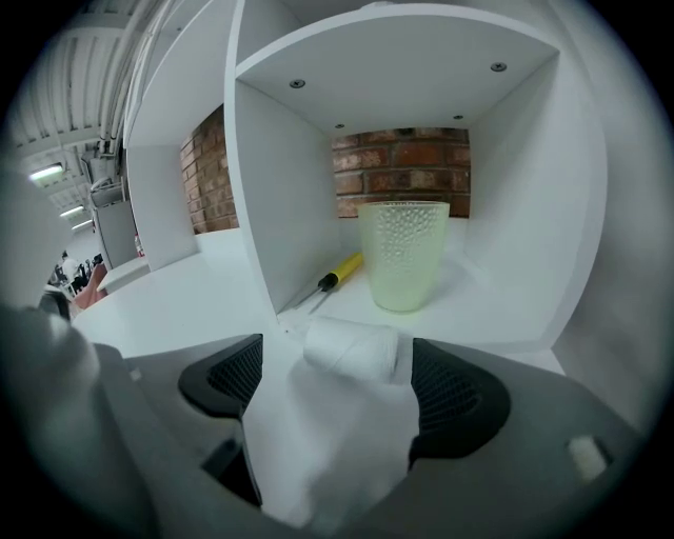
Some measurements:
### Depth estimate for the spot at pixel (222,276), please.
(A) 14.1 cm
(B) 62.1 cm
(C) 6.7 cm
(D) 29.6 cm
(D)

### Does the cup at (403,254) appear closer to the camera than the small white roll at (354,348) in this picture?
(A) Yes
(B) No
(B)

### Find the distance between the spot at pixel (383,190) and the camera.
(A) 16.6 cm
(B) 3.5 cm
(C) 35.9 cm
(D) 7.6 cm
(C)

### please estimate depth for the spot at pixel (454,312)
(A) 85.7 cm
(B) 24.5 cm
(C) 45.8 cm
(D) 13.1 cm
(D)

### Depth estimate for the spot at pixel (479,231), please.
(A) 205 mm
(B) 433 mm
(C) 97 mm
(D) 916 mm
(A)

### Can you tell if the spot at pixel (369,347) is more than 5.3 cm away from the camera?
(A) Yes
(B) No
(A)

